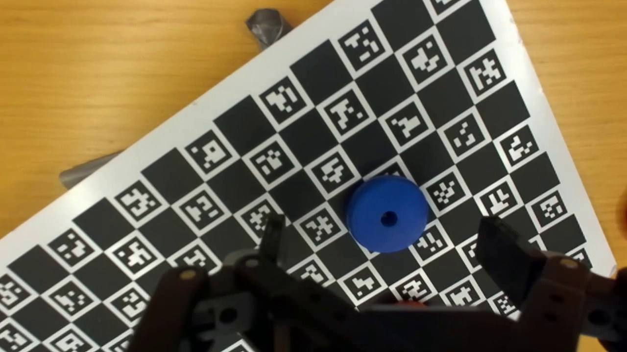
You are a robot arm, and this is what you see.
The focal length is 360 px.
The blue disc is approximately 3.7cm in width.
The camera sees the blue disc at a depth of 16.4cm.
